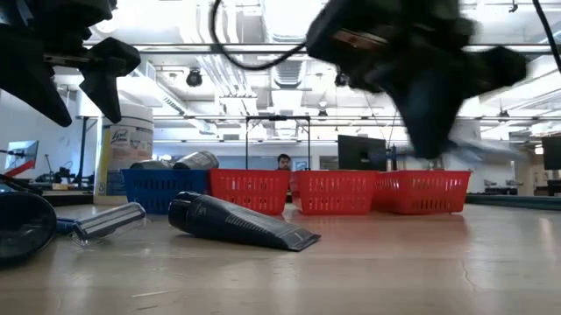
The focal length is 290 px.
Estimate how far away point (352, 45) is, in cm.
25.9
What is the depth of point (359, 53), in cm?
26.4
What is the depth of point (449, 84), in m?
0.211
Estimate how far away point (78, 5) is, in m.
0.277
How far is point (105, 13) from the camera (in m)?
0.302
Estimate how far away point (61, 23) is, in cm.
29.6
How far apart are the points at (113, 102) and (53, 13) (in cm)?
9.7
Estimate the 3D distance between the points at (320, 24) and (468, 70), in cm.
11.1
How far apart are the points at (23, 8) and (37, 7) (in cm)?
1.1
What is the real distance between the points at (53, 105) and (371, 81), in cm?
29.0
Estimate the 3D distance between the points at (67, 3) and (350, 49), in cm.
26.9
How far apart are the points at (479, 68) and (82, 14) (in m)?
0.367
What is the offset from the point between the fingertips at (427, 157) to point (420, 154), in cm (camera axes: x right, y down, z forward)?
-0.6, -0.3, -0.1
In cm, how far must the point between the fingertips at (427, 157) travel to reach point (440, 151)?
1.0
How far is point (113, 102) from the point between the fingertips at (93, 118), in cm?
3.3
